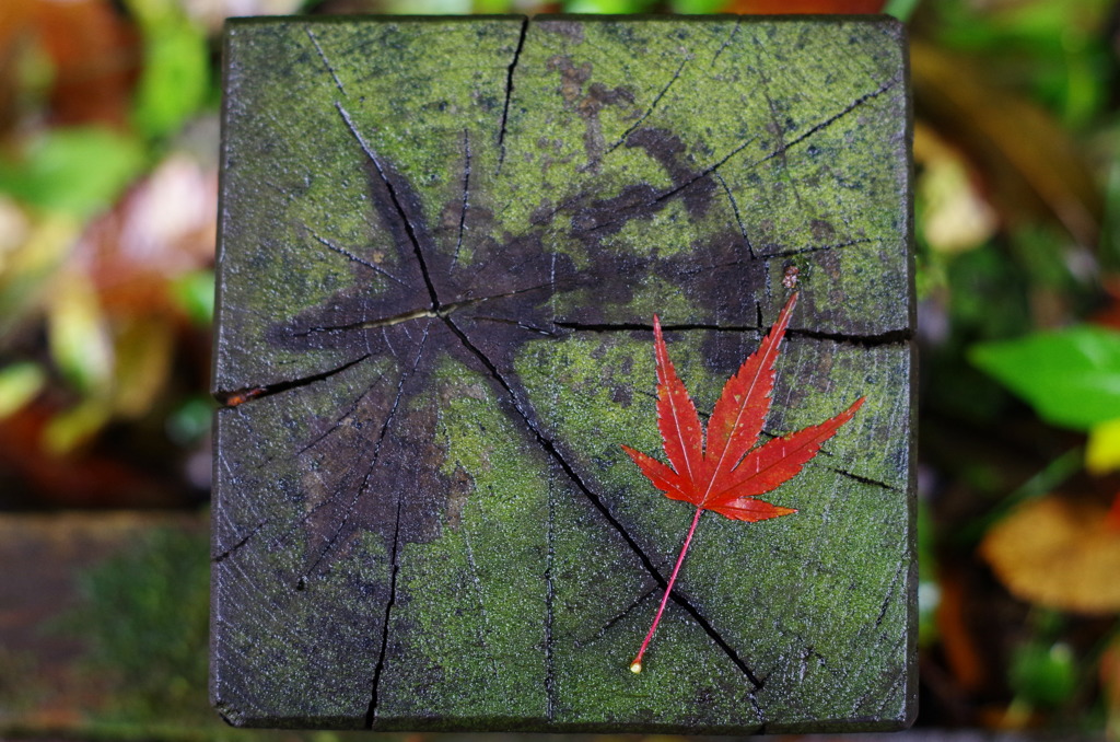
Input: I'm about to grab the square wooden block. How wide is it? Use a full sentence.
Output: Width-wise, the square wooden block comes in at 12.0 centimetres.
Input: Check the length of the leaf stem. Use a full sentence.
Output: The longest visible dimension of the leaf stem is 3.0 centimetres.
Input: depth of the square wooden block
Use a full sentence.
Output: From the viewpoint of this photo, the square wooden block is 20.3 centimetres away.
